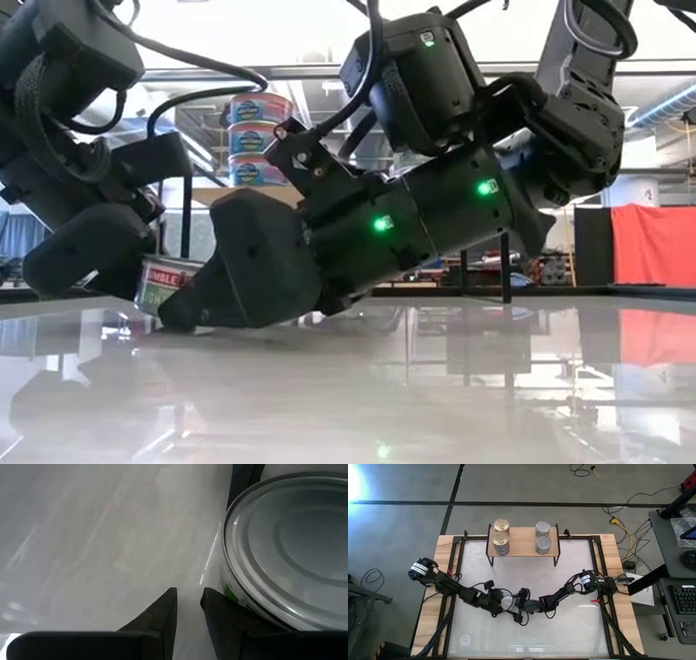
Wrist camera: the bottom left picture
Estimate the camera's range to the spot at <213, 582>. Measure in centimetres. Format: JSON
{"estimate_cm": 12.2}
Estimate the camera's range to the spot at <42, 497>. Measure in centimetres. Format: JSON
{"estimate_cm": 18.4}
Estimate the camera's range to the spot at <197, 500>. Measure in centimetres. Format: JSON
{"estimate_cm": 14.3}
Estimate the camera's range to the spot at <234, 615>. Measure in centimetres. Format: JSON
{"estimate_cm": 6.9}
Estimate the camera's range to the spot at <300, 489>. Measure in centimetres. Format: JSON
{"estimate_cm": 9.4}
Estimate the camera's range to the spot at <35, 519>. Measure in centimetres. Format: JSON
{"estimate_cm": 17.5}
